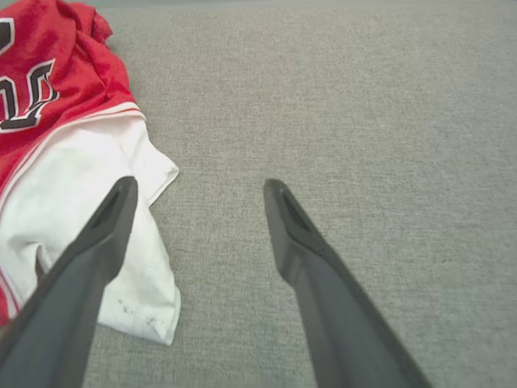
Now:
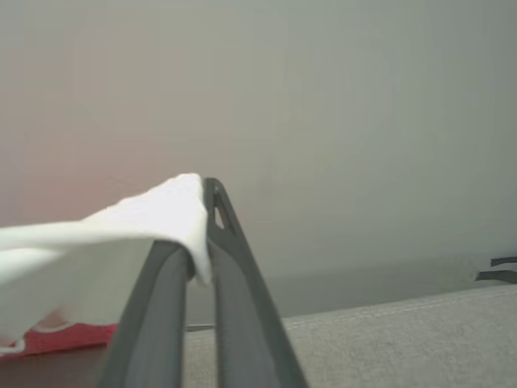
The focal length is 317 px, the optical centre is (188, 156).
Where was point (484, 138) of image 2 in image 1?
out of view
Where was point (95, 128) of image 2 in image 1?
out of view
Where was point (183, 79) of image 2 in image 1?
out of view
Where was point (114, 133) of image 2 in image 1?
out of view
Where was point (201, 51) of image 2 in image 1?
out of view
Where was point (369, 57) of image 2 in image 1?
out of view
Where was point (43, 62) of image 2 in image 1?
out of view
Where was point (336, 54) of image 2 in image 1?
out of view
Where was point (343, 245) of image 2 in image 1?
out of view
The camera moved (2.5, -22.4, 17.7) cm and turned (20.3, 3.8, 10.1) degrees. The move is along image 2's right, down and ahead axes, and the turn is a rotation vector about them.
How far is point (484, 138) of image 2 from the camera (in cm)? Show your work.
Match in image 1: out of view, so can't triangulate
Depth ~ 31.8 cm
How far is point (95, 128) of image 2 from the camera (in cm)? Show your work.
Match in image 1: out of view, so can't triangulate
Depth ~ 32.0 cm
